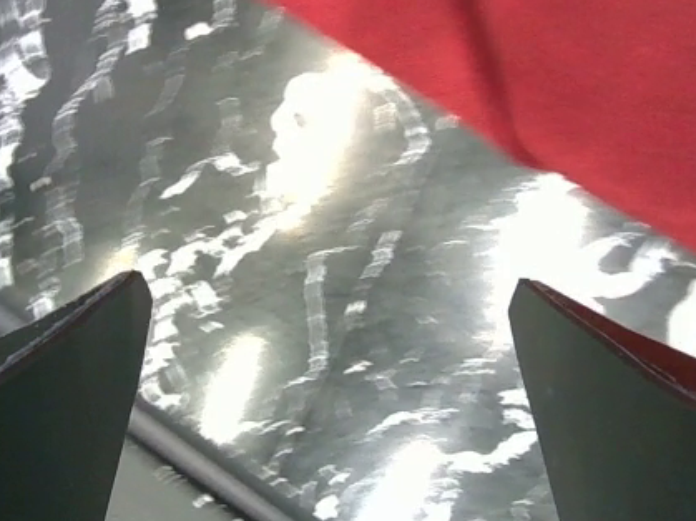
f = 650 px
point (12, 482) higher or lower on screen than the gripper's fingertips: lower
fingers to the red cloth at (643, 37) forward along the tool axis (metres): 0.078
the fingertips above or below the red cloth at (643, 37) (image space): below
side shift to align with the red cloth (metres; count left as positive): -0.094
